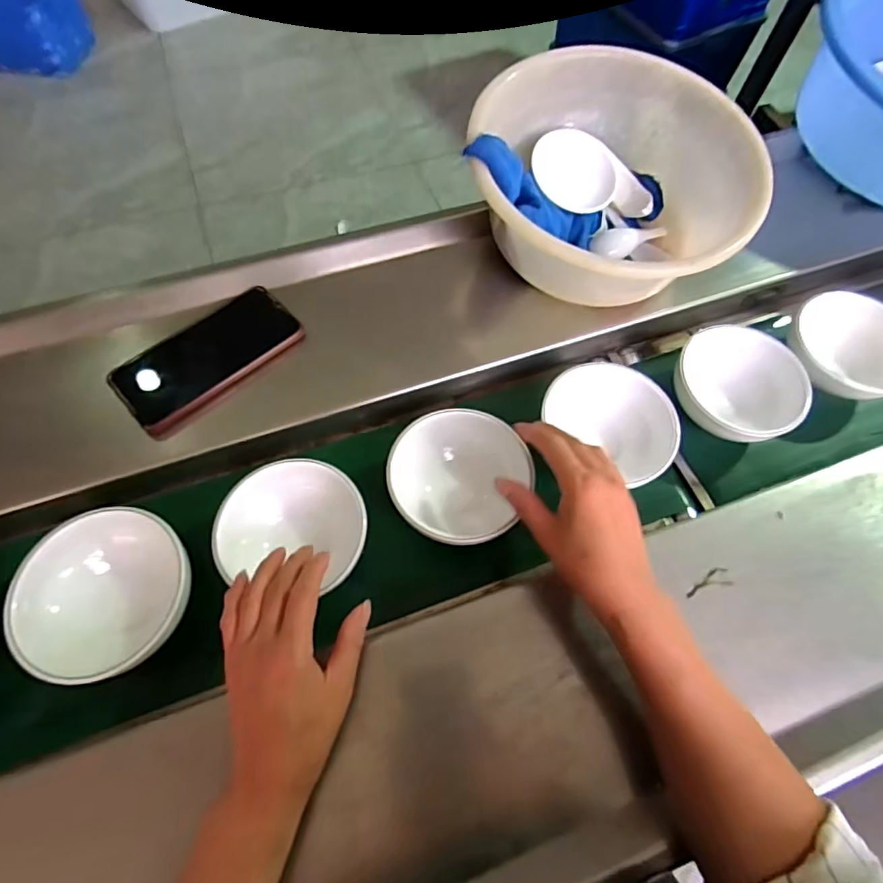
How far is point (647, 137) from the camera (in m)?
0.453
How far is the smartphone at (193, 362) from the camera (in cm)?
48.8
